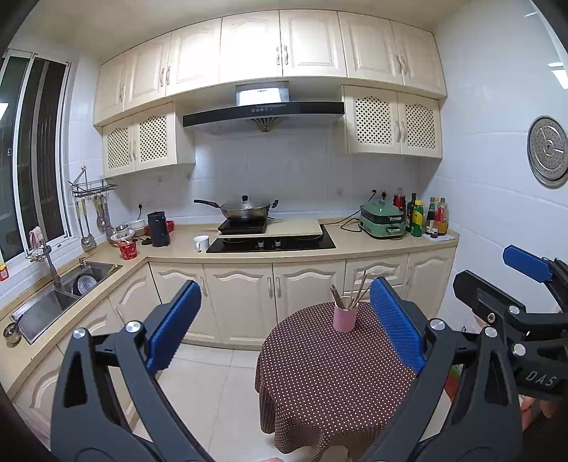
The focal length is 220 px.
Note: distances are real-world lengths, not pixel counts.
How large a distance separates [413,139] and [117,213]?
7.663ft

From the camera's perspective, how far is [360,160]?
154.8 centimetres

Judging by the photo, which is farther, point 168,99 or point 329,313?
point 168,99

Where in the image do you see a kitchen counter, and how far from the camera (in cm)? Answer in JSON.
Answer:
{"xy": [355, 245], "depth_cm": 120.5}

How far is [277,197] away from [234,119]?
725 mm

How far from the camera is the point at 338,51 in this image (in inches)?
38.11

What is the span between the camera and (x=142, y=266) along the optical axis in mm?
1098

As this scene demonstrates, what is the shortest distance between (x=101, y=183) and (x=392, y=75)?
2.186 m

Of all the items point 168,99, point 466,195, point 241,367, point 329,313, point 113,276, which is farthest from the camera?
point 241,367

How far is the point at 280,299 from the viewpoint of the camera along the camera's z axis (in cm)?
121.1

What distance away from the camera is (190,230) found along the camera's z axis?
1.605m

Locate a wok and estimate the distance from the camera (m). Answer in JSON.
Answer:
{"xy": [245, 208], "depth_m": 1.310}

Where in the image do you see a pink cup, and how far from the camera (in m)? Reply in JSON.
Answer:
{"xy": [345, 316], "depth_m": 0.651}

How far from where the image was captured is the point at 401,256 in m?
1.134

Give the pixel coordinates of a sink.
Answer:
[53,302]

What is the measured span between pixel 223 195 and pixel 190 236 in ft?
1.333

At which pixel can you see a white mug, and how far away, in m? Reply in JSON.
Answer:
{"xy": [201, 243], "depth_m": 1.214}

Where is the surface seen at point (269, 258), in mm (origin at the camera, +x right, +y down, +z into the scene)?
(-83, 206, 1137)

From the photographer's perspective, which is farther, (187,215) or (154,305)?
(187,215)

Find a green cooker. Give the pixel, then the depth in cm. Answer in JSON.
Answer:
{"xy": [382, 219], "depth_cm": 122.5}

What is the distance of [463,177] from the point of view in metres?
1.022

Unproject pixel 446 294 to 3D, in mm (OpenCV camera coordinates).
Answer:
(1159, 540, 1190)

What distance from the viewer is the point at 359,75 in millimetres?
1006
